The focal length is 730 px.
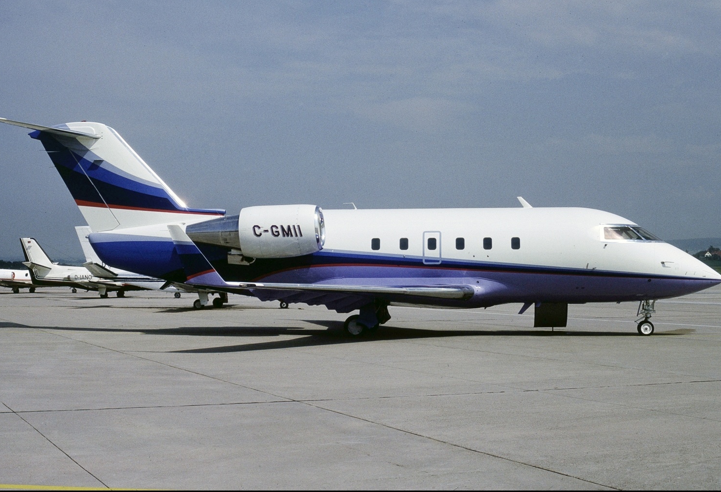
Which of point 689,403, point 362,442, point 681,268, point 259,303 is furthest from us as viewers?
point 259,303

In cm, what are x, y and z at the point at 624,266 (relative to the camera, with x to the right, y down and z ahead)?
(654, 52, 1821)

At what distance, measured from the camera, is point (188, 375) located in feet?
40.0

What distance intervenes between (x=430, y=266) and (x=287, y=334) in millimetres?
4536

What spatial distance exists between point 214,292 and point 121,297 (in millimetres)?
31887

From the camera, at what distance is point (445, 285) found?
18757mm

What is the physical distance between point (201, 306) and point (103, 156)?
1505 centimetres

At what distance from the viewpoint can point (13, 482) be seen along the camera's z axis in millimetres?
5867

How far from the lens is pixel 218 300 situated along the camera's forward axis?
1397 inches

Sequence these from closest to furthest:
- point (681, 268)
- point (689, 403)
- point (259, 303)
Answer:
point (689, 403) → point (681, 268) → point (259, 303)

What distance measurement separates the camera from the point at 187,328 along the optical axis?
22.9m

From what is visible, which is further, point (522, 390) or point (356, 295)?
point (356, 295)

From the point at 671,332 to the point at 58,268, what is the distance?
47412 millimetres

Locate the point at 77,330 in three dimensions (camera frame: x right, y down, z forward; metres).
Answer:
(-8.49, 2.54, 21.90)

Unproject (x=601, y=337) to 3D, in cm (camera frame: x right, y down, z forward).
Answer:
(606, 230, 1853)

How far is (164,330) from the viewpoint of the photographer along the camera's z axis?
21.8m

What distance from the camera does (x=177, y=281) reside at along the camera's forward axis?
20250 mm

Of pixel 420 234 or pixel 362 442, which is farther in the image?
pixel 420 234

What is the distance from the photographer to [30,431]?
25.5 ft

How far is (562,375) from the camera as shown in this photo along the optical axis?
11905 mm

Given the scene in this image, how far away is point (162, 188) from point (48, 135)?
11.6 ft

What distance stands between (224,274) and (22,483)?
14396 mm

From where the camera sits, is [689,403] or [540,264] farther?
[540,264]
